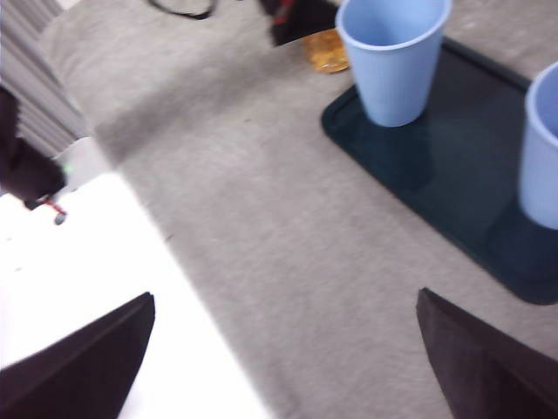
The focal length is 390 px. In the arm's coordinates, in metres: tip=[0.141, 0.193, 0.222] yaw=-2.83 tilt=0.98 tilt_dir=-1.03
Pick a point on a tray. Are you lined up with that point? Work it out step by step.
Tray: at (436, 175)
Going straight down, the gripper lands at: (374, 394)
Error right in the image ≈ 0.076 m
Error up in the image ≈ 0.173 m
Image right, in the arm's axes = (cos(yaw), sin(yaw)) = (cos(-2.83), sin(-2.83)) = (-0.952, -0.307)
Image up, in the arm's axes = (-sin(yaw), cos(yaw)) = (0.307, -0.952)
Move = error right * image right + error up * image up = 0.076 * (-0.952, -0.307) + 0.173 * (0.307, -0.952) = (-0.019, -0.188) m
Goal = tip + move = (0.141, 0.193) + (-0.019, -0.188) = (0.122, 0.005) m
Distance to move = sqrt((-0.019)^2 + (-0.188)^2) = 0.189 m
Lined up (within 0.02 m)? 0.189 >= 0.02, so no
